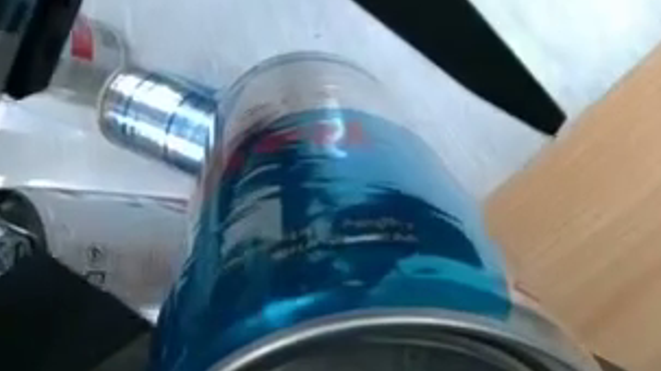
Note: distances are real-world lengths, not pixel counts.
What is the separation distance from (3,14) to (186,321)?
0.224 feet

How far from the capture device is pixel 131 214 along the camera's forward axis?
0.311 meters

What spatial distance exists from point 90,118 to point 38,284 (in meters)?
0.382

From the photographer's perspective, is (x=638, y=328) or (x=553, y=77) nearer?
(x=638, y=328)

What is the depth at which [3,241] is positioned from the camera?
11.20 inches

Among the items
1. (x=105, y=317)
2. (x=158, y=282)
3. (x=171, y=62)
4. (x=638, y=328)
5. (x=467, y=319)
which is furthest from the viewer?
(x=171, y=62)

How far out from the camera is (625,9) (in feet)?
1.053

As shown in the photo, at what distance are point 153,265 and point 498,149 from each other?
170 mm

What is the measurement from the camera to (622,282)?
270mm

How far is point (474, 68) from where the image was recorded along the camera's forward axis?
105 mm

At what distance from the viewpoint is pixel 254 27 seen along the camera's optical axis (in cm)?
42.6

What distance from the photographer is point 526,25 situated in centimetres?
34.3

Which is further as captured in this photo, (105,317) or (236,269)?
(105,317)

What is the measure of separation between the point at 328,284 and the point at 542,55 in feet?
0.976

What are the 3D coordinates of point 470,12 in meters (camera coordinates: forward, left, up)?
(0.103, -0.019, 0.024)

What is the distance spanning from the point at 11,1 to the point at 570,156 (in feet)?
0.735

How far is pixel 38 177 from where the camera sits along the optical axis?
20.94 inches

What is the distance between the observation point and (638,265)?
26.8cm

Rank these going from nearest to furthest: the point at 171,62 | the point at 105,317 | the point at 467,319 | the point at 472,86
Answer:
the point at 467,319 < the point at 472,86 < the point at 105,317 < the point at 171,62

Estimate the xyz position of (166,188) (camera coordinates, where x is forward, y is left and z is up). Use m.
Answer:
(0.456, 0.107, -0.003)

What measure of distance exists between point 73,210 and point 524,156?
205mm

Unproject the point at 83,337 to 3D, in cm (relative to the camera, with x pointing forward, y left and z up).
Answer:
(13.4, 4.8, -3.0)
